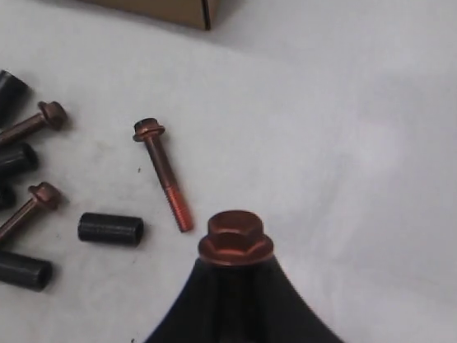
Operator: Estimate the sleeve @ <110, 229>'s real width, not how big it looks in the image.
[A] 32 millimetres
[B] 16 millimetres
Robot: B
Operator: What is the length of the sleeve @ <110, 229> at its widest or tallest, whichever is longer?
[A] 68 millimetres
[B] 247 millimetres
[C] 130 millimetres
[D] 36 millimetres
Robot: D
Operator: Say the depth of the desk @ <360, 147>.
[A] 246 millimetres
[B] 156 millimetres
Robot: A
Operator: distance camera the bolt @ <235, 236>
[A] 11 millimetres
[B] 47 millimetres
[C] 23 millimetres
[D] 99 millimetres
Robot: D
